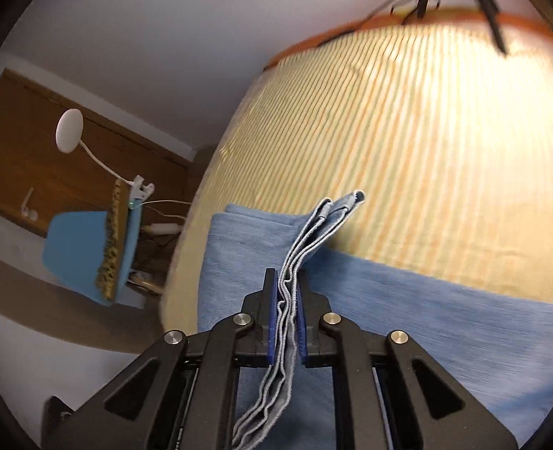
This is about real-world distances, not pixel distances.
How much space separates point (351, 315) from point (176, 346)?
0.11 m

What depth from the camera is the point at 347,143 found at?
0.18 meters

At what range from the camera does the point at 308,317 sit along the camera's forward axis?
80 mm

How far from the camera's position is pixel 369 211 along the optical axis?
152mm

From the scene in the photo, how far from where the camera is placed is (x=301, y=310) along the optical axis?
86 millimetres

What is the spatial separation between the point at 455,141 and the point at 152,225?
0.90m

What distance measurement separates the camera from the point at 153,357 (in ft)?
0.18

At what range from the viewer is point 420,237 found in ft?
0.40

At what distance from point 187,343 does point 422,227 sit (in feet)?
0.47

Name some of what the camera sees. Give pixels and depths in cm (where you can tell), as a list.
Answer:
- white lamp (68,129)
- blue chair (90,251): 79.7 cm
- pants (405,309): 10.6 cm
- hems (334,212): 13.8 cm
- bed (405,136): 14.6 cm

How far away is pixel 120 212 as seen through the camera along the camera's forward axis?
0.56m

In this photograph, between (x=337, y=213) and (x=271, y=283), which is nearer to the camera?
(x=271, y=283)

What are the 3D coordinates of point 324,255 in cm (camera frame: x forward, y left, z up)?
(16.2, -3.5, -2.3)

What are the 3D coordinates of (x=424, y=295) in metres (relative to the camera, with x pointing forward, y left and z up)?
(0.102, -0.083, -0.040)

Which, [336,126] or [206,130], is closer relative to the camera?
[336,126]

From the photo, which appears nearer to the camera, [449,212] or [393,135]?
[449,212]

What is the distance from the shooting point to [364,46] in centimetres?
20.4

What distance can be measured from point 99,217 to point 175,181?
0.69 m
